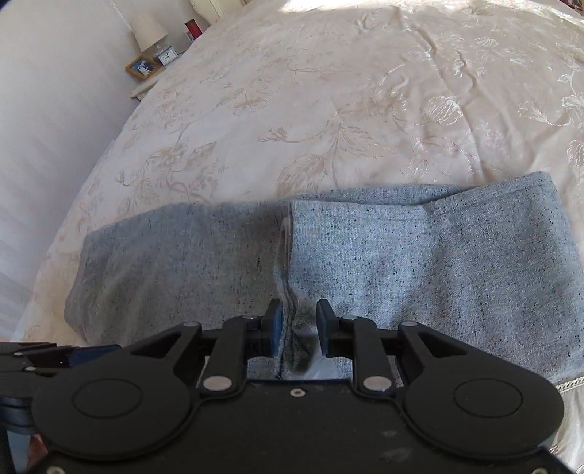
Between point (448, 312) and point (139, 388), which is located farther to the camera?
point (448, 312)

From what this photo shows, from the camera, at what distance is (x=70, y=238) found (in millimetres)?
387

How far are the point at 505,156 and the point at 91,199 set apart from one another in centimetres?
66.7

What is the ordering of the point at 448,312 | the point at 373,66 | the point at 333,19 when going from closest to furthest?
the point at 448,312, the point at 373,66, the point at 333,19

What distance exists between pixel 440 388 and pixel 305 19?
868 mm

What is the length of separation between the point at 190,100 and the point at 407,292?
21.96 inches

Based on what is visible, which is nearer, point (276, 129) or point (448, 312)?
point (448, 312)

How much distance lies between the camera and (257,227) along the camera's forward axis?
234mm

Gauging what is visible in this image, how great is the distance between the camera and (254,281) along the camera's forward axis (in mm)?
191

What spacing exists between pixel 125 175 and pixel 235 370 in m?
0.487

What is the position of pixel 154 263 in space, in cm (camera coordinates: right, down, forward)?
(-14.9, 2.7, 24.9)

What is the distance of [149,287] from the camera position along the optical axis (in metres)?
0.226

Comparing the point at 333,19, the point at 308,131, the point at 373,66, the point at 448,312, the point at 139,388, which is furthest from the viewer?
the point at 333,19

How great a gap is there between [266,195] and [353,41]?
38.5 cm

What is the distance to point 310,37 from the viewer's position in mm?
488

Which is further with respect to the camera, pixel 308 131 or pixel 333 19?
pixel 333 19

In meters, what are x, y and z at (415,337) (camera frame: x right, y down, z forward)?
(0.036, 0.031, 0.076)

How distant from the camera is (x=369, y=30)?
42.5 centimetres

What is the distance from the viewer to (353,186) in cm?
23.0

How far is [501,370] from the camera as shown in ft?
0.160

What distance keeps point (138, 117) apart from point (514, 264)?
83.7cm

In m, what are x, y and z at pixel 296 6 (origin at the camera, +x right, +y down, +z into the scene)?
(-0.012, -0.851, 0.726)

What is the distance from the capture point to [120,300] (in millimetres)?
227
